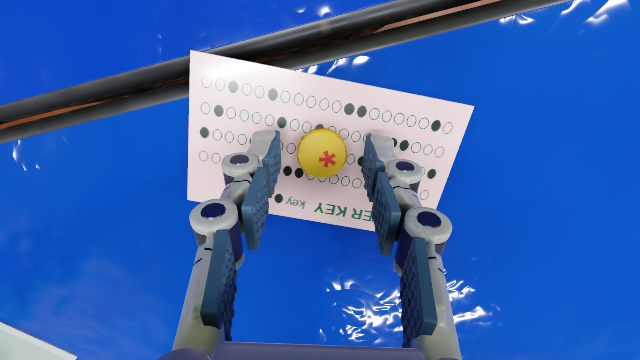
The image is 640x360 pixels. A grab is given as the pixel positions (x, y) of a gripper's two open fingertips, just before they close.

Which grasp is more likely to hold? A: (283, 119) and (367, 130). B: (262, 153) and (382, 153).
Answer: B

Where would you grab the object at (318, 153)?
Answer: [[278, 151], [366, 152]]

